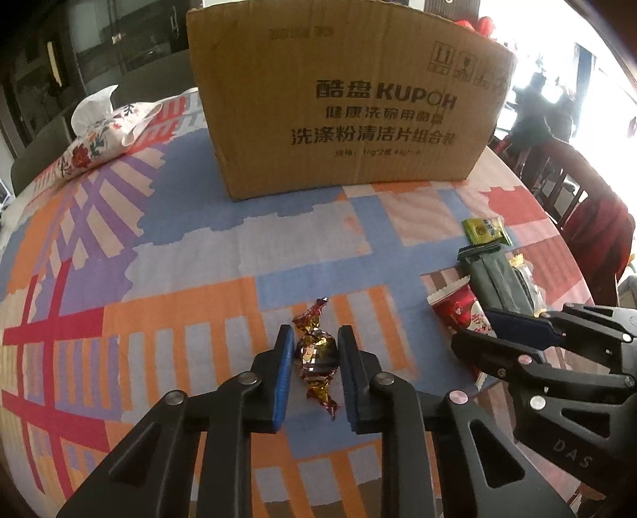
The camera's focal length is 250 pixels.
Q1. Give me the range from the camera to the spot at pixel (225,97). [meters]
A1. Close to 0.104 m.

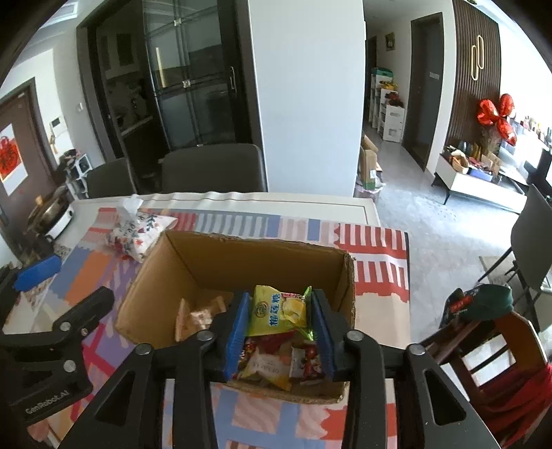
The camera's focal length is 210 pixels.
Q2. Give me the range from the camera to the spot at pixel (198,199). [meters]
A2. Close to 0.564 m.

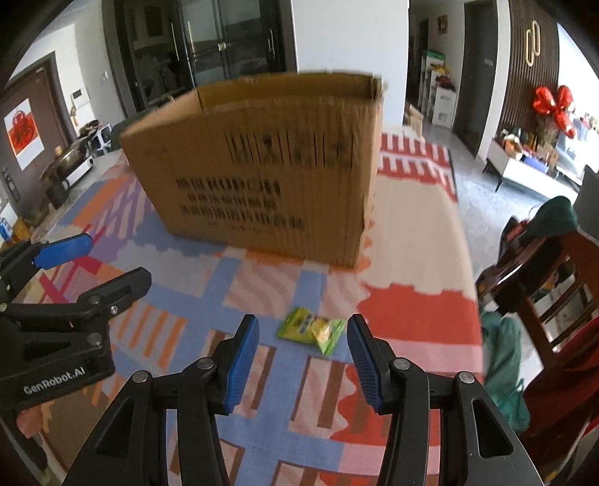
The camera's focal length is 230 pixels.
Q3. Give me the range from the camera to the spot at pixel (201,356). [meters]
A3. Close to 0.167 m.

